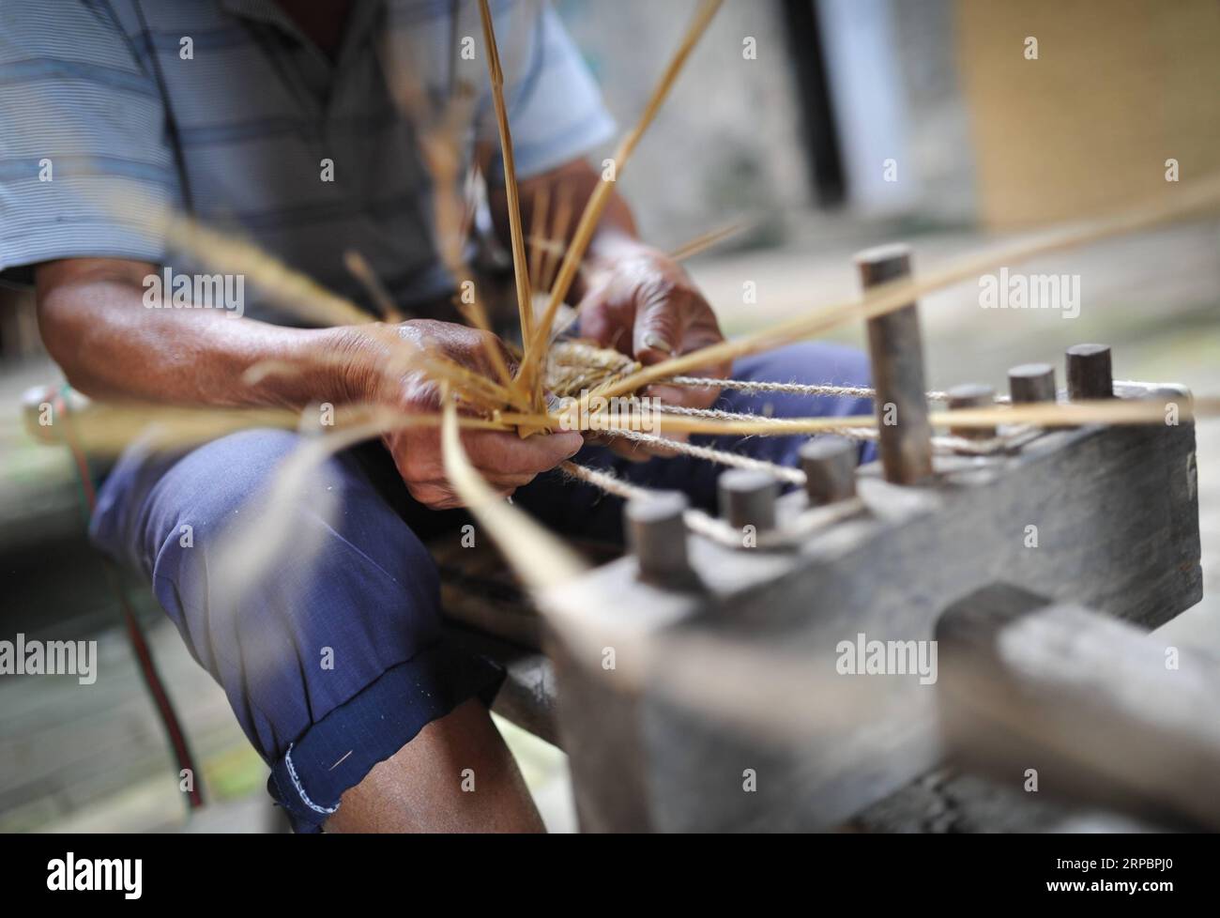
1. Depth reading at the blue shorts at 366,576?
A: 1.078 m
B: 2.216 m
A
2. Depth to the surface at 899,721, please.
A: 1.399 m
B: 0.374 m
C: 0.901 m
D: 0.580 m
C
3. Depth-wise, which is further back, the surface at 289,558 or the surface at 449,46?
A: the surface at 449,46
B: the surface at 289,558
A
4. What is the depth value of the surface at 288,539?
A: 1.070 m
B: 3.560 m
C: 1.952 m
A
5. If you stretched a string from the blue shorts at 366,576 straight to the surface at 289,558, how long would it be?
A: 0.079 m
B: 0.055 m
B
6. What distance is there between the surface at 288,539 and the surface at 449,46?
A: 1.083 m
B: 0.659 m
B
